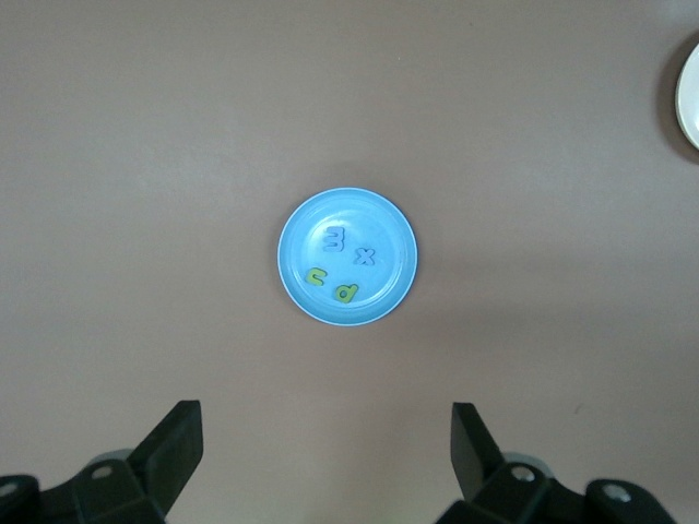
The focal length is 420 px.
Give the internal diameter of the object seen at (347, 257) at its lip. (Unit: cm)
18.8
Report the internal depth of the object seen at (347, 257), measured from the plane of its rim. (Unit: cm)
1.9
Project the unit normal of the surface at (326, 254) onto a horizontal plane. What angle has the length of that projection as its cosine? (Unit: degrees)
90
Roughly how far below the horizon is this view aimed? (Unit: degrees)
83
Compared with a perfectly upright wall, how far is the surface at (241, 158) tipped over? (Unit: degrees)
90
